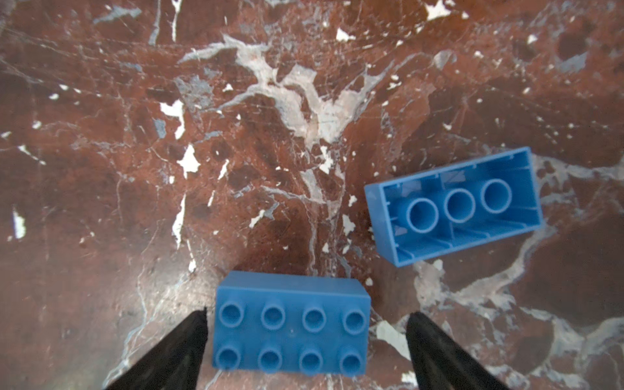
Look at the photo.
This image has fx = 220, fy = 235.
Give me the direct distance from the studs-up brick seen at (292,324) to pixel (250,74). As the crow flies, the studs-up brick seen at (292,324) to pixel (250,74) is 4.2in.
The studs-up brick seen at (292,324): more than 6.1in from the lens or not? No
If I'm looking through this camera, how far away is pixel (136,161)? By my estimate, pixel (136,161) is 4.1in from the camera.
